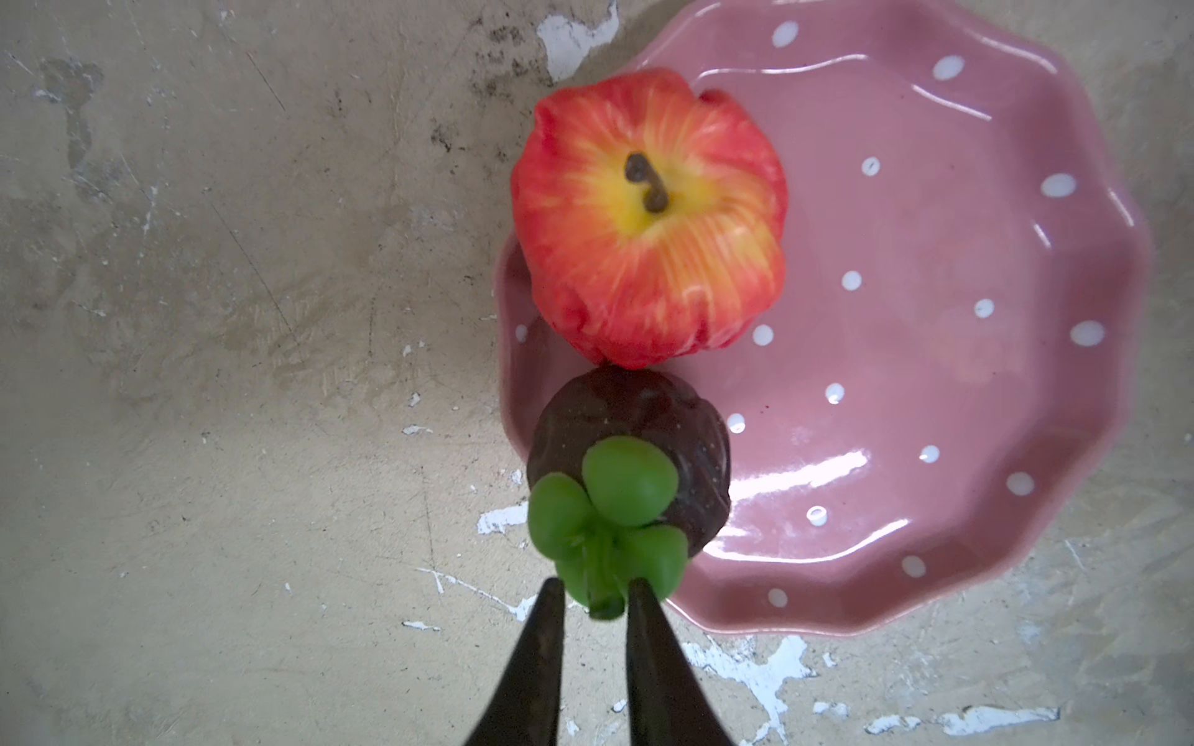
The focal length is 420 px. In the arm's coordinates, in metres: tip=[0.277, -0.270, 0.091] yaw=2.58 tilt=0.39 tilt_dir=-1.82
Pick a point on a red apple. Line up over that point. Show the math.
Red apple: pixel (648, 188)
Spot straight below the gripper: (594, 605)
Error right in the image ≈ 0.011 m
Error up in the image ≈ 0.085 m
Image right, in the arm's axes = (cos(yaw), sin(yaw)) = (cos(2.58), sin(2.58)) = (-0.846, 0.533)
Image up, in the arm's axes = (-sin(yaw), cos(yaw)) = (-0.533, -0.846)
Move = error right × image right + error up × image up = 0.011 × (-0.846, 0.533) + 0.085 × (-0.533, -0.846) = (-0.055, -0.066) m
Target = tip + move = (0.277, -0.270) + (-0.055, -0.066) = (0.222, -0.336) m
Distance to move = √((-0.055)² + (-0.066)²) = 0.086 m
Lined up before the move (within 0.02 m)? 0.086 ≥ 0.02, so no
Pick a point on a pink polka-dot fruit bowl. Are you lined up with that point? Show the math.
Pink polka-dot fruit bowl: pixel (922, 395)
Spot straight below the gripper: (594, 605)
Error right in the image ≈ 0.105 m
Error up in the image ≈ 0.036 m
Image right, in the arm's axes = (cos(yaw), sin(yaw)) = (cos(2.58), sin(2.58)) = (-0.846, 0.533)
Image up, in the arm's axes = (-sin(yaw), cos(yaw)) = (-0.533, -0.846)
Move = error right × image right + error up × image up = 0.105 × (-0.846, 0.533) + 0.036 × (-0.533, -0.846) = (-0.108, 0.026) m
Target = tip + move = (0.277, -0.270) + (-0.108, 0.026) = (0.169, -0.244) m
Distance to move = √((-0.108)² + 0.026²) = 0.111 m
Lined up (within 0.02 m)? 0.111 ≥ 0.02, so no
